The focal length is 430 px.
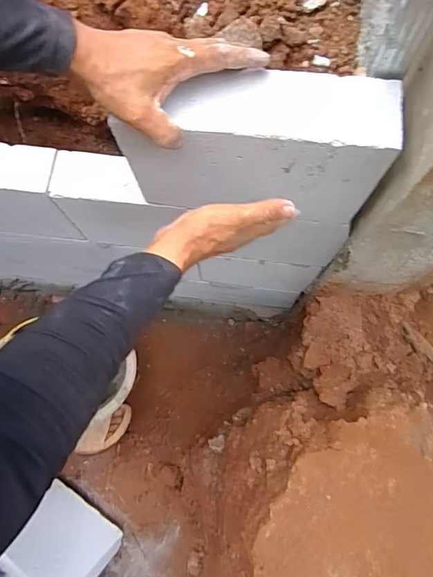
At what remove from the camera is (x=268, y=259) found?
2.581 feet

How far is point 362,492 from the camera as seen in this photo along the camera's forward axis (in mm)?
694

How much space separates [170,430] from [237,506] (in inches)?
14.25

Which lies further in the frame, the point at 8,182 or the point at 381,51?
the point at 8,182

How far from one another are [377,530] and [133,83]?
2.390ft

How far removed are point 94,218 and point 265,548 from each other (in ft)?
1.931

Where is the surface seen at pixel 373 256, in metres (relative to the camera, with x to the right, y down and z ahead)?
(0.233, -0.048, 0.636)

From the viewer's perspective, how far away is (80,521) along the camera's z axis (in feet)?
3.405

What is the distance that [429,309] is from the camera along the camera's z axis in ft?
3.836

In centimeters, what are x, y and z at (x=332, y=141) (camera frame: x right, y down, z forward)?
(11.1, -14.1, 41.1)

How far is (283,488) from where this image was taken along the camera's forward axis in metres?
0.686

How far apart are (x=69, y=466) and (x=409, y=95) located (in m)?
1.158

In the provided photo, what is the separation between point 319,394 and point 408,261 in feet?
0.964

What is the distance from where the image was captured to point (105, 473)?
112.4cm

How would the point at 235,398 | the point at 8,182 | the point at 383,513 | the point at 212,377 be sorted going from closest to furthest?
the point at 8,182
the point at 383,513
the point at 235,398
the point at 212,377

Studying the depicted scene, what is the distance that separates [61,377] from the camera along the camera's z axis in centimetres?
34.2

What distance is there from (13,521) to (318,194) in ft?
1.455

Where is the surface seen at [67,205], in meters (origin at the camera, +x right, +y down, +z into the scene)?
(-0.227, -0.126, 0.652)

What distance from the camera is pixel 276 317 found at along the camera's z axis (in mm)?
1177

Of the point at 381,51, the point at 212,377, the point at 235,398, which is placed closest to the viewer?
the point at 381,51

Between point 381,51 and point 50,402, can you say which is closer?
point 50,402

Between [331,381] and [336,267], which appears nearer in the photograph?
[336,267]

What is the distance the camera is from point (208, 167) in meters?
0.492
